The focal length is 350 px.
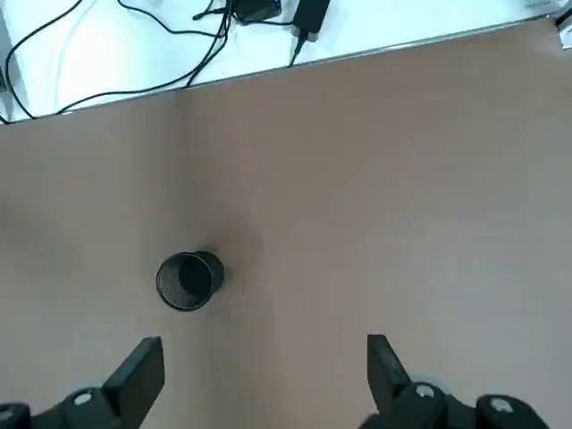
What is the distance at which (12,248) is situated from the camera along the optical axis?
2.077 ft

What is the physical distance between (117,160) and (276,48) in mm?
361

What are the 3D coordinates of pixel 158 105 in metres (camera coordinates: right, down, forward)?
(-0.239, -0.207, 0.640)

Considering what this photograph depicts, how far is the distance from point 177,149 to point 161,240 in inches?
6.66

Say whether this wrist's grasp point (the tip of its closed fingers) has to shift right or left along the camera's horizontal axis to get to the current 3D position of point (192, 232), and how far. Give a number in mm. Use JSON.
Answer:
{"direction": "left", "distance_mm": 162}

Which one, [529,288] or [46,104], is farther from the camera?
[46,104]

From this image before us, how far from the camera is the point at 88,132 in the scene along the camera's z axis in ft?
2.10

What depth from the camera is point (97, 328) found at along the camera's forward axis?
621 mm

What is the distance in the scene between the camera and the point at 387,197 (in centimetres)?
61.5

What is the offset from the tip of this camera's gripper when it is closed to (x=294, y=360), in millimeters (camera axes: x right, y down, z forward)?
(21, 199, 451)

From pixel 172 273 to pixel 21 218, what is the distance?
12.54 inches

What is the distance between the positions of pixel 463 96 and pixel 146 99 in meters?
0.58

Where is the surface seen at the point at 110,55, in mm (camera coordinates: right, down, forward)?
(-335, -304, 650)

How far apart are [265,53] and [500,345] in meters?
0.67

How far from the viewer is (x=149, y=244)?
62.6 centimetres

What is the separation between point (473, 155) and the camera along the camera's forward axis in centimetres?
61.2

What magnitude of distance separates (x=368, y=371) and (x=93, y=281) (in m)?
0.63

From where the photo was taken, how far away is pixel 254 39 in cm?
64.6

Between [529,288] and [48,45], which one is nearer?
[529,288]

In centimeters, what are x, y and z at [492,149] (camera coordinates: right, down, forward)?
(36.4, -11.8, 61.1)

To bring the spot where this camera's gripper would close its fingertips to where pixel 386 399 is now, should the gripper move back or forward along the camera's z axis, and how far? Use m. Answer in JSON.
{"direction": "back", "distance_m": 0.046}

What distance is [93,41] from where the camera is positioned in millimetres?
652

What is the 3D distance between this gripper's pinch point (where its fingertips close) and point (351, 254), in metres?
0.47

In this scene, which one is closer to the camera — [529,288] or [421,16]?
[529,288]

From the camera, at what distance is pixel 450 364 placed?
0.60 m
